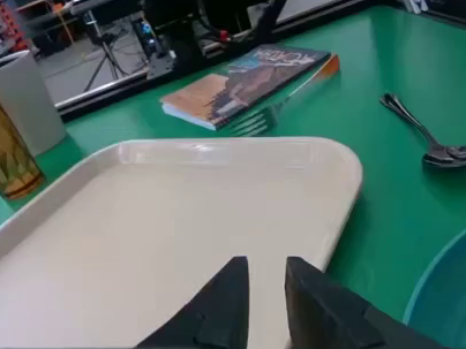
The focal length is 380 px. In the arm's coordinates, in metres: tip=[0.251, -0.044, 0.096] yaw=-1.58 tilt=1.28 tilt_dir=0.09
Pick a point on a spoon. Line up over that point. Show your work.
Spoon: pixel (443, 157)
Going straight down, the gripper lands: below the image
Error right in the image ≈ 0.136 m
Error up in the image ≈ 0.203 m
Image right, in the arm's axes = (cos(yaw), sin(yaw)) = (cos(-1.58), sin(-1.58)) = (-0.009, -1.000)
Image up, in the arm's axes = (-sin(yaw), cos(yaw)) = (1.000, -0.009)
Move = error right × image right + error up × image up = 0.136 × (-0.009, -1.000) + 0.203 × (1.000, -0.009) = (0.202, -0.138) m
Target = tip + move = (0.251, -0.044) + (0.202, -0.138) = (0.453, -0.182) m
Distance to move = √(0.202² + (-0.138)²) = 0.245 m
Lined up before moving (within 0.02 m)? 0.245 ≥ 0.02, so no
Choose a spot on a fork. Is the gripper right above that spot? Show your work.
Fork: pixel (261, 121)
Going straight down, the gripper lands: below the image
Error right in the image ≈ -0.018 m
Error up in the image ≈ 0.401 m
Image right, in the arm's axes = (cos(yaw), sin(yaw)) = (cos(-1.58), sin(-1.58)) = (-0.009, -1.000)
Image up, in the arm's axes = (-sin(yaw), cos(yaw)) = (1.000, -0.009)
Move = error right × image right + error up × image up = -0.018 × (-0.009, -1.000) + 0.401 × (1.000, -0.009) = (0.401, 0.014) m
Target = tip + move = (0.251, -0.044) + (0.401, 0.014) = (0.652, -0.030) m
Distance to move = √(0.401² + 0.014²) = 0.401 m
Lined up (within 0.02 m)? 0.401 ≥ 0.02, so no
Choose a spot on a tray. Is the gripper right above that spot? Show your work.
Tray: pixel (89, 267)
Going straight down, the gripper lands: below the image
Error right in the image ≈ -0.198 m
Error up in the image ≈ 0.172 m
Image right, in the arm's axes = (cos(yaw), sin(yaw)) = (cos(-1.58), sin(-1.58)) = (-0.009, -1.000)
Image up, in the arm's axes = (-sin(yaw), cos(yaw)) = (1.000, -0.009)
Move = error right × image right + error up × image up = -0.198 × (-0.009, -1.000) + 0.172 × (1.000, -0.009) = (0.174, 0.196) m
Target = tip + move = (0.251, -0.044) + (0.174, 0.196) = (0.425, 0.152) m
Distance to move = √(0.174² + 0.196²) = 0.262 m
Lined up (within 0.02 m)? 0.262 ≥ 0.02, so no
